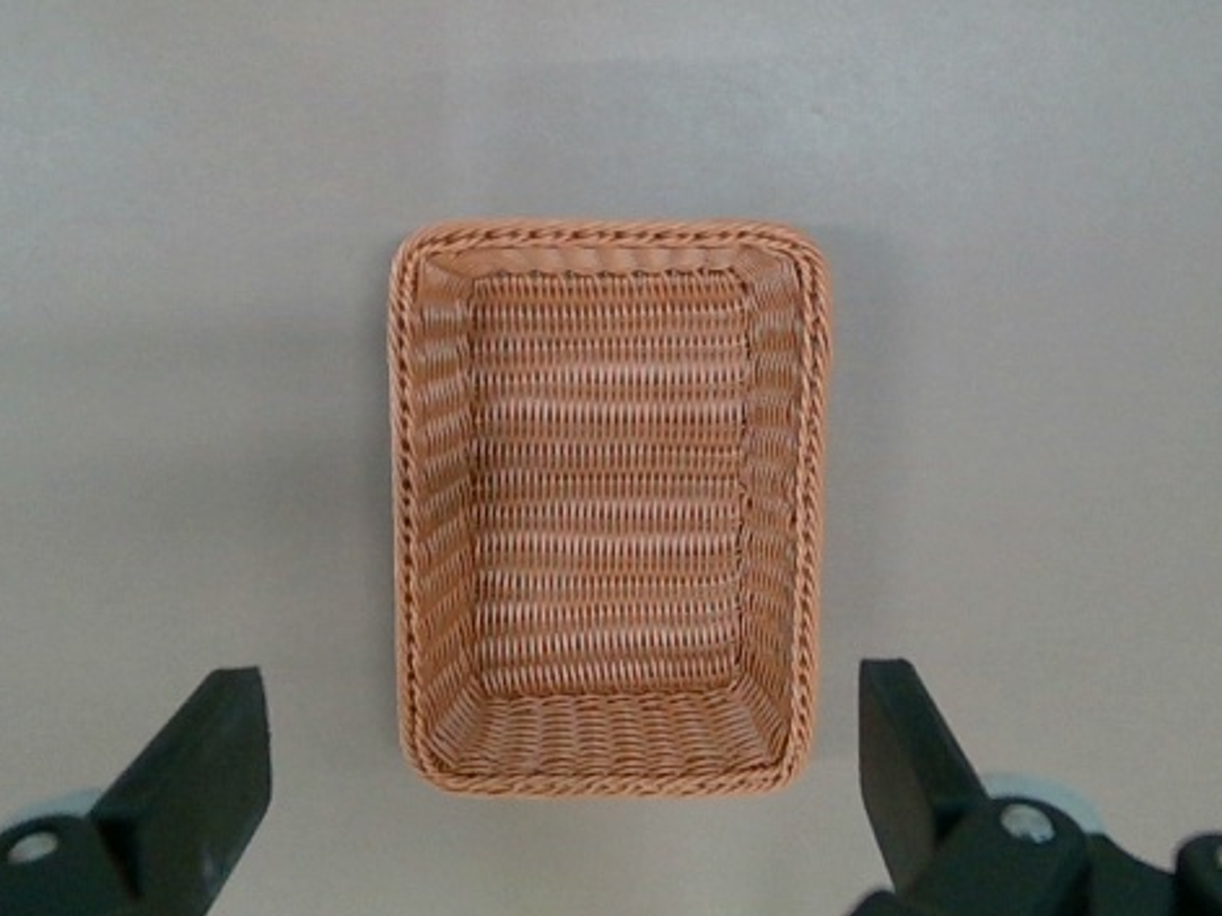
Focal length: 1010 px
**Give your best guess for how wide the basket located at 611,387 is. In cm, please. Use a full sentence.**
The real-world width of the basket located at 611,387 is close to 24.0cm.

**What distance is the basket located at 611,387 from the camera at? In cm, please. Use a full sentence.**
The range from the camera to the basket located at 611,387 is 61.5cm.

